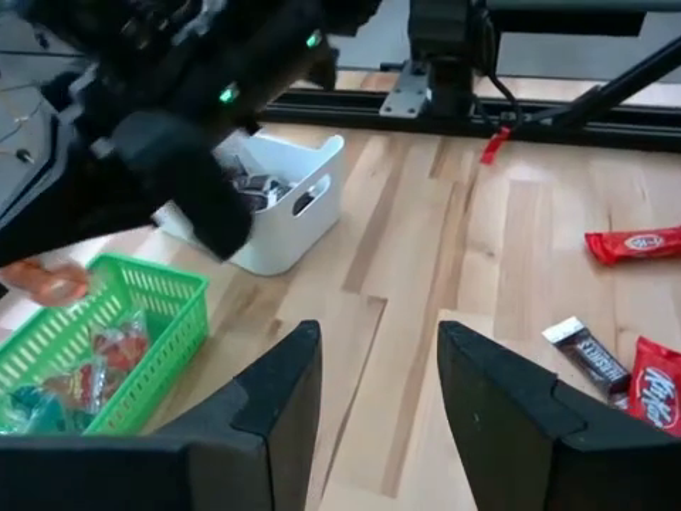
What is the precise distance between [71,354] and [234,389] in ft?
1.163

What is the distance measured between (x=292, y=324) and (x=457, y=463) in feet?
0.539

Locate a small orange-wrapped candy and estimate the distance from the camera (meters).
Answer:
(43, 278), 0.223 meters

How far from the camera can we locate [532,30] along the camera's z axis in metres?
0.764

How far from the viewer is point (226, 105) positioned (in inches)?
8.91

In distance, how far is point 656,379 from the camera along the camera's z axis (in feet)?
0.974

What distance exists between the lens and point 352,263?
0.427m

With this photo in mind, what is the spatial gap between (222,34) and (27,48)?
4597mm

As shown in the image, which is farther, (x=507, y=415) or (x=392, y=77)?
(x=392, y=77)

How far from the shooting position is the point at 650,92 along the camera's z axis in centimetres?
59.3

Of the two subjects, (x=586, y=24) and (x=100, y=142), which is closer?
(x=100, y=142)

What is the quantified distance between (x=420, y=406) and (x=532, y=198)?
0.267 m

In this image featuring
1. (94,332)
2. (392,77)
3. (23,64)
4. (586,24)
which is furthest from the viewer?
(23,64)

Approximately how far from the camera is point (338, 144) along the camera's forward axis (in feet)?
1.411

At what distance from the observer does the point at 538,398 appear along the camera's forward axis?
6.8 cm

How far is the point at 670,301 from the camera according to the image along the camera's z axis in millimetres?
362

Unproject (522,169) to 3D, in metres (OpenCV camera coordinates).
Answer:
(0.202, -0.095, 0.510)

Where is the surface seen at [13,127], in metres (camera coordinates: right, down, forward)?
(-1.996, -0.783, 2.775)
